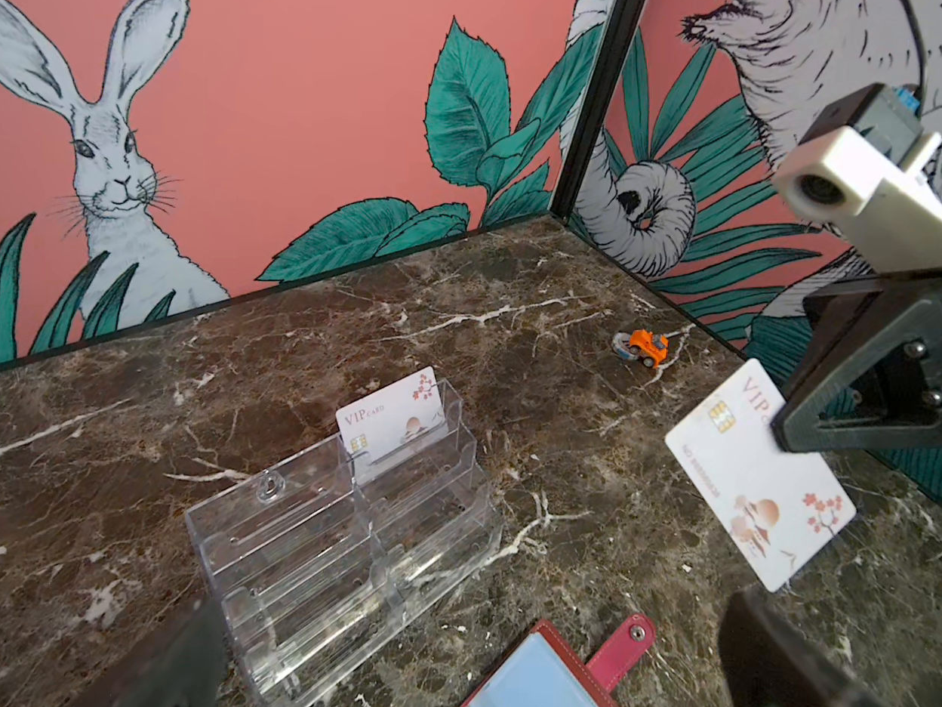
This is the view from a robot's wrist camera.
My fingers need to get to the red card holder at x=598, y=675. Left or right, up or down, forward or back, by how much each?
right by 9.4 centimeters, down by 28.4 centimeters and forward by 16.1 centimeters
